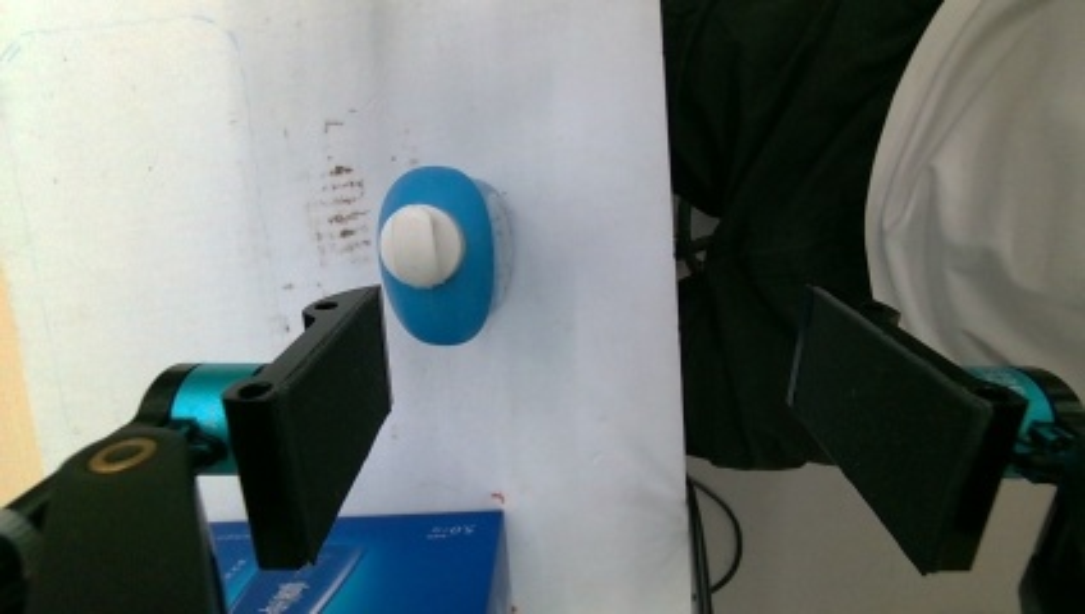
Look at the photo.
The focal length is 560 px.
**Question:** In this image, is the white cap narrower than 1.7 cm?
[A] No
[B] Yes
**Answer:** A

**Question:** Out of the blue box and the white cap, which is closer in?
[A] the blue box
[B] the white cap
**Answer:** B

